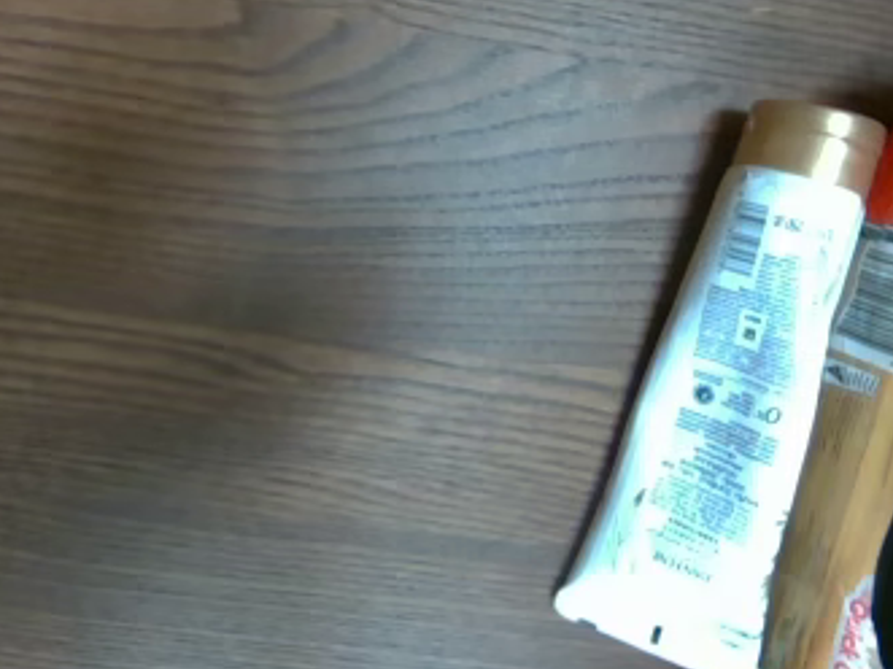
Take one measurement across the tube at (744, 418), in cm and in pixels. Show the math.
Actual size ≈ 21.3 cm
Edges: (651, 652), (863, 121)
Apparent size = √((863 − 651)² + (652 − 121)²) = 572 px
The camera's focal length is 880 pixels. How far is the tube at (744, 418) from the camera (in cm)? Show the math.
Depth = focal length × actual size / apparent size = 880 × 21.3 / 572 = 32.8 cm
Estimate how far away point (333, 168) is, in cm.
33.3
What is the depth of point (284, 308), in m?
0.34
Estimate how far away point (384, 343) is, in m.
0.34
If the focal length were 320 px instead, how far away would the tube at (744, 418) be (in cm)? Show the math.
Depth = focal length × actual size / apparent size = 320 × 21.3 / 572 = 11.9 cm
